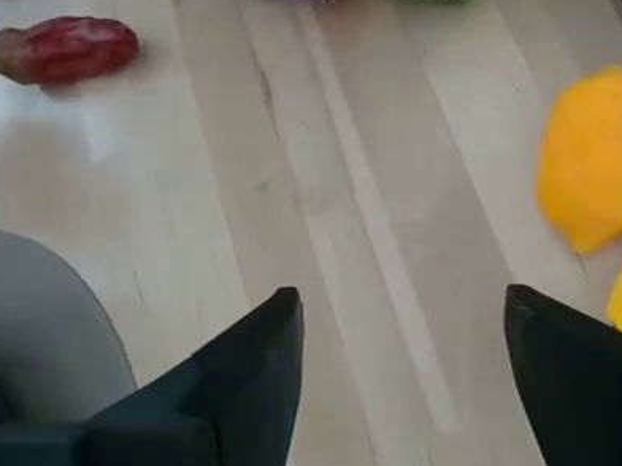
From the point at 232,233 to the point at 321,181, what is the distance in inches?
2.52

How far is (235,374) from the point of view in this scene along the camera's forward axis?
6.9cm

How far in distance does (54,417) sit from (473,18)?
0.36 m

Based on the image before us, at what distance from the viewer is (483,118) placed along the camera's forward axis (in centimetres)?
25.6

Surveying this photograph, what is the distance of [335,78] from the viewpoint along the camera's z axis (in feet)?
0.98

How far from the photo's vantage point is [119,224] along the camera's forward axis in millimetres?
356

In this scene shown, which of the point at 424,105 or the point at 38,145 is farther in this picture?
the point at 38,145

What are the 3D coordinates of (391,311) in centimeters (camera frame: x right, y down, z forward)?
(4.2, 4.0, 26.2)

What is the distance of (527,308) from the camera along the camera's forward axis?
0.09m

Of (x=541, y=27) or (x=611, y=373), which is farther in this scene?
(x=541, y=27)

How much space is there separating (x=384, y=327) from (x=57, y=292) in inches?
9.28

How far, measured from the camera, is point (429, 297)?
254 millimetres

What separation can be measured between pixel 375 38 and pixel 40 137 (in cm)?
26.9

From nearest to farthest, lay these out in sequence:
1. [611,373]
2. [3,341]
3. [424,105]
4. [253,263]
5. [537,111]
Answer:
1. [611,373]
2. [537,111]
3. [424,105]
4. [253,263]
5. [3,341]

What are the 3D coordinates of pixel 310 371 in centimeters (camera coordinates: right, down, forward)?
(0.0, 7.4, 27.7)

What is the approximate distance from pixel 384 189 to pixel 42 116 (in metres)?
0.29

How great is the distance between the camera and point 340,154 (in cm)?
29.0

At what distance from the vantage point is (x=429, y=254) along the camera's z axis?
258mm

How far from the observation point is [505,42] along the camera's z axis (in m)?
0.26

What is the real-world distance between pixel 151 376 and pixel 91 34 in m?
0.23

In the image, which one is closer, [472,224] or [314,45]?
[472,224]

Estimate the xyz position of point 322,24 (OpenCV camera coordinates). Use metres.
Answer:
(0.008, -0.127, 0.310)

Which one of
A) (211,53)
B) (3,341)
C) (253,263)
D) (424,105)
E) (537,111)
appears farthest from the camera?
(3,341)
